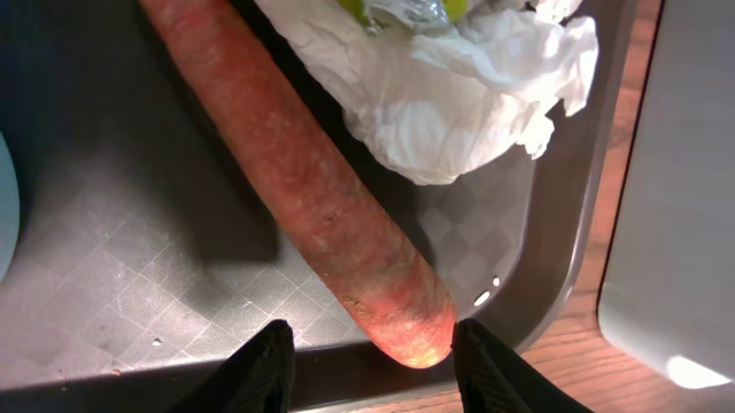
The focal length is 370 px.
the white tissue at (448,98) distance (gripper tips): 0.06 meters
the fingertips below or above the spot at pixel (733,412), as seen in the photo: above
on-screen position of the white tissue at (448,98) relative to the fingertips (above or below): above
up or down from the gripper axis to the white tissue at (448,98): up
